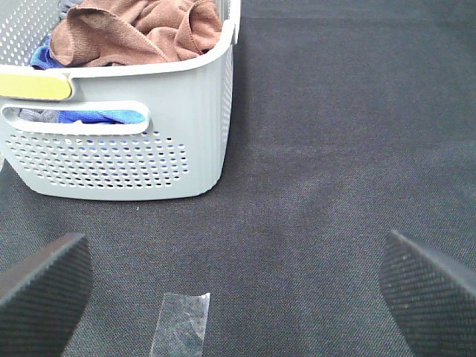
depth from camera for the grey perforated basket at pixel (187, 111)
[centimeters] 31.6
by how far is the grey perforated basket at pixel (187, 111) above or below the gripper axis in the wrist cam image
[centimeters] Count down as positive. -0.1
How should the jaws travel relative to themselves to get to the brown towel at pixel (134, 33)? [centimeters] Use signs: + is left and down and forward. 11.1, -6.0, 34.8
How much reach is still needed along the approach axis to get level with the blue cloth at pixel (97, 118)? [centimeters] 25.1
